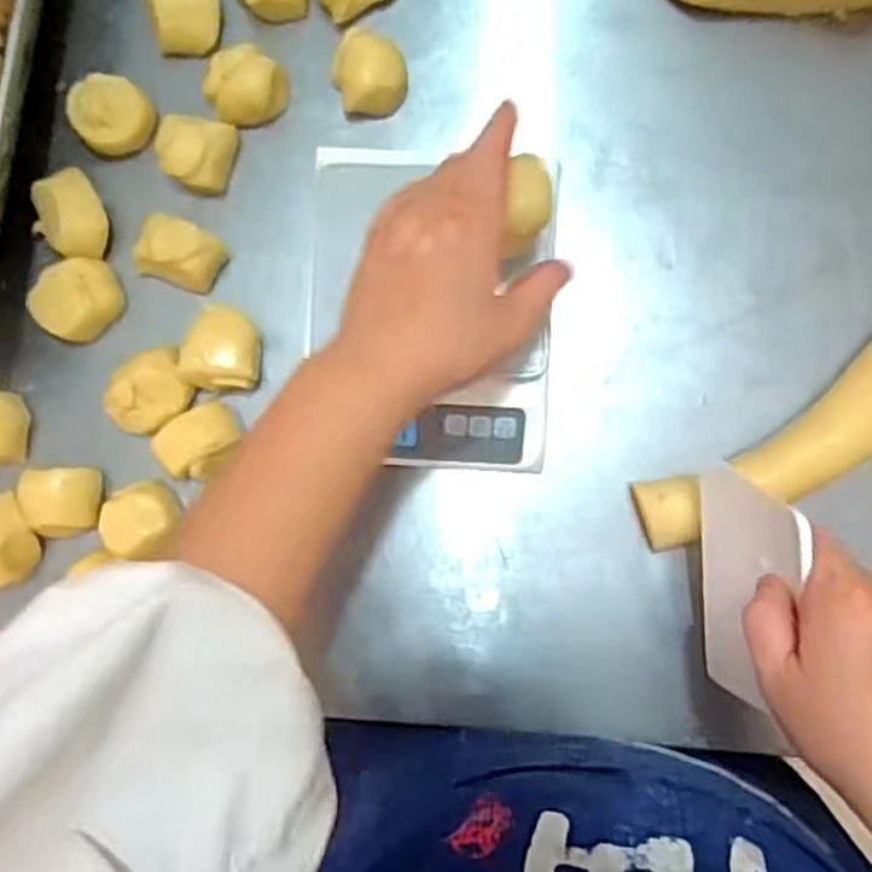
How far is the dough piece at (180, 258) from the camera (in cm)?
51.8
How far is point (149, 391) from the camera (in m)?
0.50
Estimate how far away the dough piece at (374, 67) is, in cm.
52.1
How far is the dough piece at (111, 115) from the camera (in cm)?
52.9
